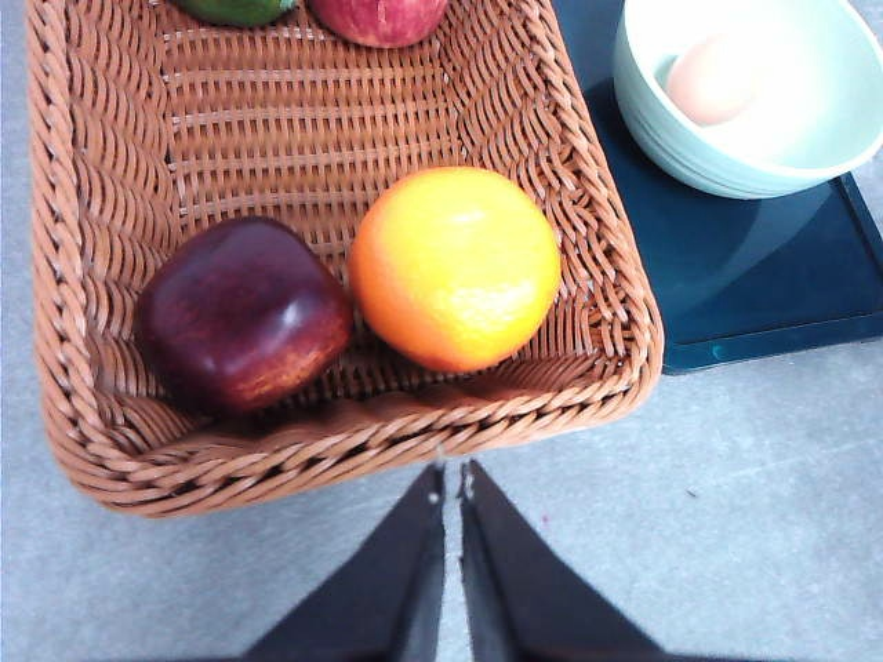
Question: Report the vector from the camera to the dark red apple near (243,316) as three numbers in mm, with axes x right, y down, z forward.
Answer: -65, -4, 188

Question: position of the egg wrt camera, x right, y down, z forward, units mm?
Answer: 141, -138, 347

